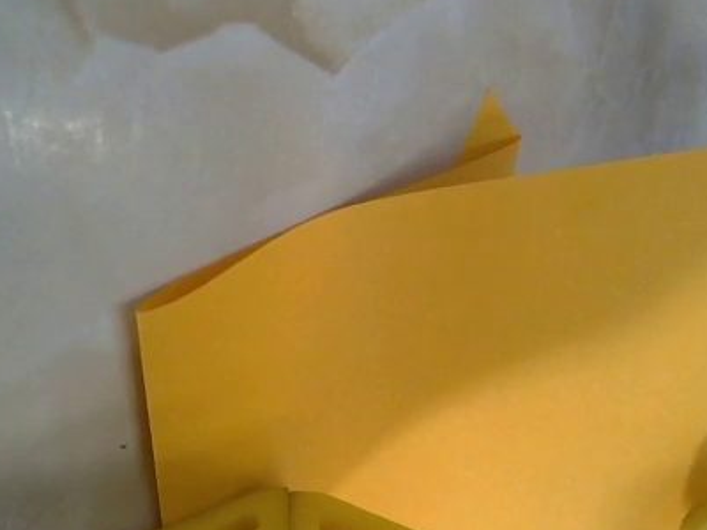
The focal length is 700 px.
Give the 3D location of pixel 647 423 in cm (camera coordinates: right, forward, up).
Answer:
(4.2, 10.5, -2.3)

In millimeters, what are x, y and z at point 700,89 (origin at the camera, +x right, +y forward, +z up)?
(114, 240, 58)

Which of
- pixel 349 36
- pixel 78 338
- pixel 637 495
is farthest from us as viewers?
pixel 637 495

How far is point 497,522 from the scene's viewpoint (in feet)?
0.329

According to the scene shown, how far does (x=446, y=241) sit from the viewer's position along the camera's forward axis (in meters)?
0.090

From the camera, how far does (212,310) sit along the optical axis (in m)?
0.075

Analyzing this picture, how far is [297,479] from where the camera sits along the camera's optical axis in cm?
8.8

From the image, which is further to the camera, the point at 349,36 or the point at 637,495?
the point at 637,495

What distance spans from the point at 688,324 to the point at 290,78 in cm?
6.7

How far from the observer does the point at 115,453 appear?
7.0 cm

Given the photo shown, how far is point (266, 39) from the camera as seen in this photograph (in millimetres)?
75

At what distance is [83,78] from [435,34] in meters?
0.059

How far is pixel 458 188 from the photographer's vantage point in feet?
0.295

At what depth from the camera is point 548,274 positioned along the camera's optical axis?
94 millimetres

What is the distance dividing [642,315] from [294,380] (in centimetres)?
5.0

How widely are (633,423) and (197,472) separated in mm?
64

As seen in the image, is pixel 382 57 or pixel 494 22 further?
pixel 494 22

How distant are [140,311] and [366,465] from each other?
0.040 m

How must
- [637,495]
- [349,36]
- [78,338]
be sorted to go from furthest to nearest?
[637,495] > [349,36] > [78,338]

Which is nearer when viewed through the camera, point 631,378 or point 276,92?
point 276,92

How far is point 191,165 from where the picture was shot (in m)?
0.070

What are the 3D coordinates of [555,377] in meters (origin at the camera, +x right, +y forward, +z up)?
(0.028, 0.098, -0.015)

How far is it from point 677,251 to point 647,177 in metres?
0.012
